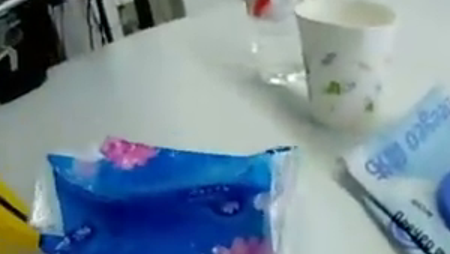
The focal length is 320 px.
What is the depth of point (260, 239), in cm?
13.3
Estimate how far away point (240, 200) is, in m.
0.14
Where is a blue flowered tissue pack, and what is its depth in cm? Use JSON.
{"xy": [137, 220], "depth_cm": 13.9}
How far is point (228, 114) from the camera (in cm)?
25.7
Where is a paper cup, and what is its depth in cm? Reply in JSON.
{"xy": [347, 38], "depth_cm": 17.6}
